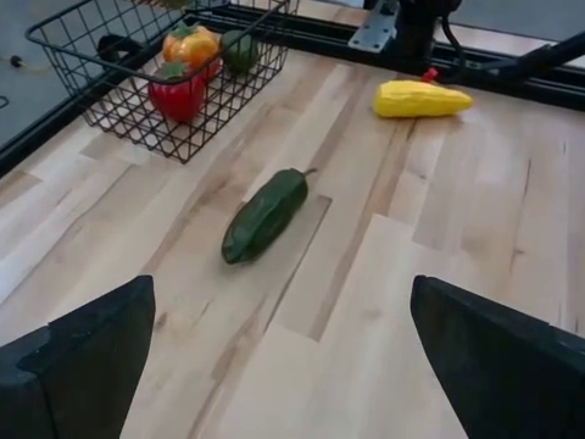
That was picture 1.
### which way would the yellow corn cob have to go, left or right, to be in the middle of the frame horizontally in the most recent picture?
left

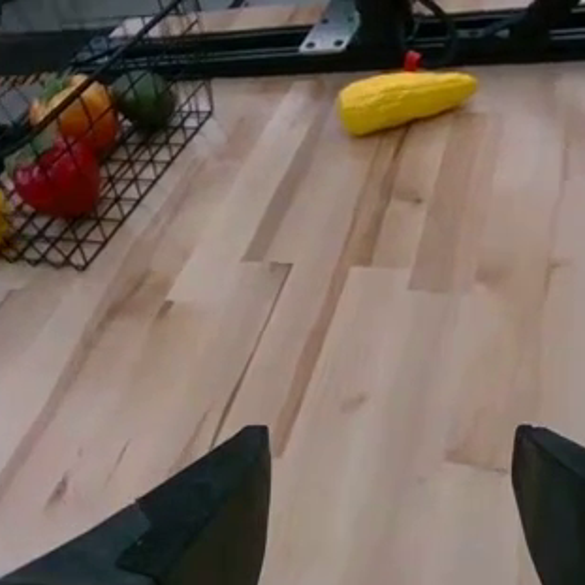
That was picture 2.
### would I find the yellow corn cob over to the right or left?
right

